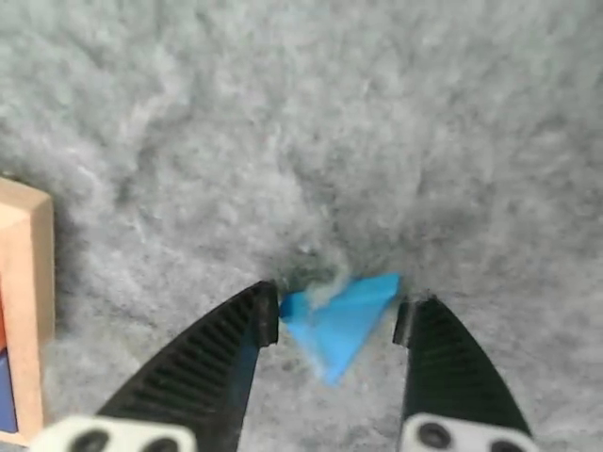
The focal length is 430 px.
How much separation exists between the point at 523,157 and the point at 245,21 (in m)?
0.070

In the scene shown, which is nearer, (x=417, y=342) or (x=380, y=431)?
(x=417, y=342)

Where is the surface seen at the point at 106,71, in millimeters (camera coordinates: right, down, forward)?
(-45, -35, 101)

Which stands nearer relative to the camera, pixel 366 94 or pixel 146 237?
pixel 366 94

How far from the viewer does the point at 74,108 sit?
10.7cm

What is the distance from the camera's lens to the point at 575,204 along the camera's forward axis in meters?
0.106

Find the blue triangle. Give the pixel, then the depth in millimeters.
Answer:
[339, 315], 130 millimeters

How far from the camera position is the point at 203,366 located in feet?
0.308

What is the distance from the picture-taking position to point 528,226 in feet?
0.364

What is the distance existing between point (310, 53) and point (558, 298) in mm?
98

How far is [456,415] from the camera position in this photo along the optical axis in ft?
0.263

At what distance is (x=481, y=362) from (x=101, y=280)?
115 millimetres

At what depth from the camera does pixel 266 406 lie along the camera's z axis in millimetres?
169

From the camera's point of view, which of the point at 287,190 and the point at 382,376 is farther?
the point at 382,376

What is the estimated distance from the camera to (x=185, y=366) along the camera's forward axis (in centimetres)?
9.3

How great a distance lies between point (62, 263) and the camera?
138 millimetres

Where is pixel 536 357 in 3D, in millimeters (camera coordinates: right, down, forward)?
(77, 44, 137)

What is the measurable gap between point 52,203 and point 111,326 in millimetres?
52
